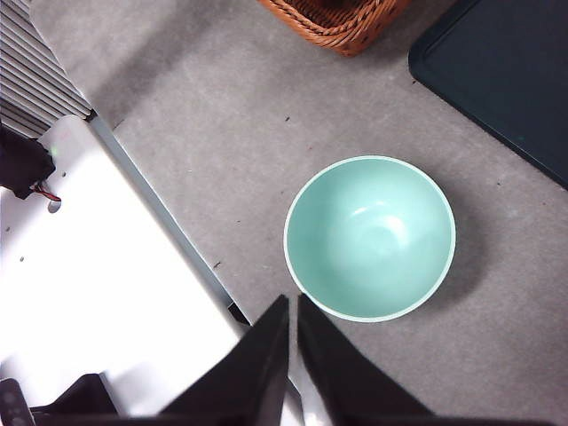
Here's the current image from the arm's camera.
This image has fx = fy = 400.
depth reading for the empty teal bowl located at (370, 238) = 33 cm.
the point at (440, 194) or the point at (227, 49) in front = The point at (440, 194).
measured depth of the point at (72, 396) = 35 cm.
